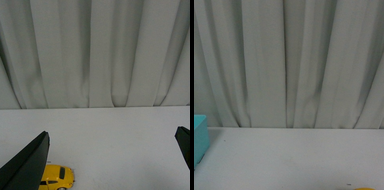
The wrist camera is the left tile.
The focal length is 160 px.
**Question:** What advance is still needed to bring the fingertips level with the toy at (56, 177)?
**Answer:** 4 in

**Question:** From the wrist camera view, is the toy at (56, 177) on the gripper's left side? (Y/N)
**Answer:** Y

